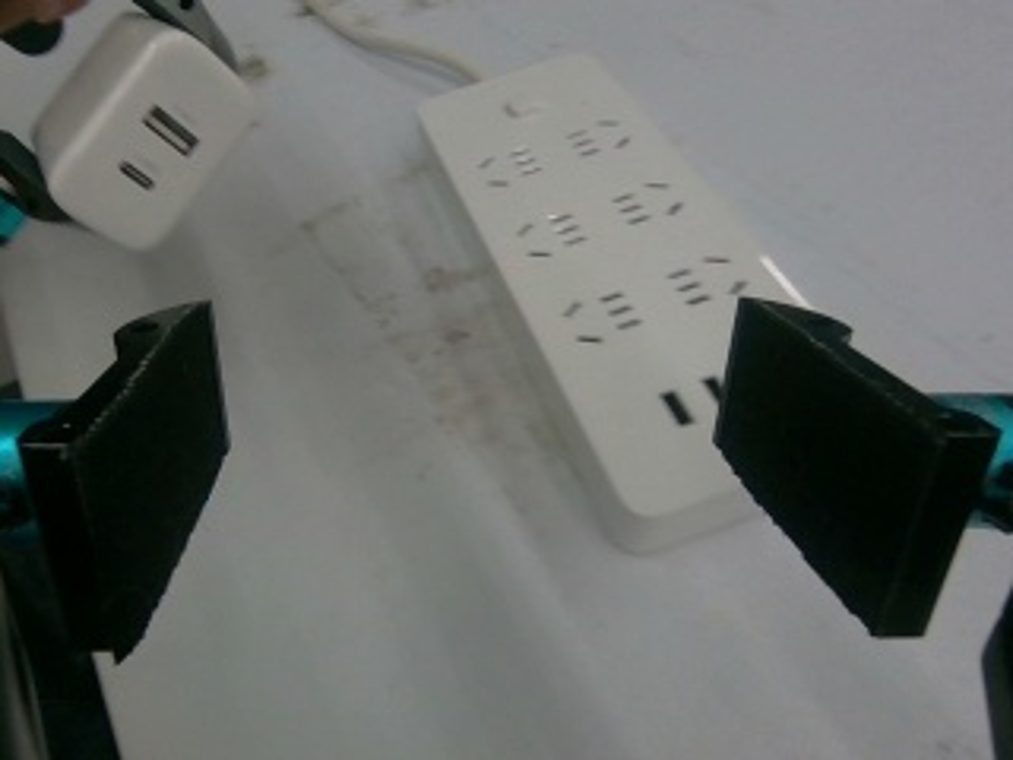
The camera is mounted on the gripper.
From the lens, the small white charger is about 15.5 cm away.
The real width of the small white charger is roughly 3.7 cm.
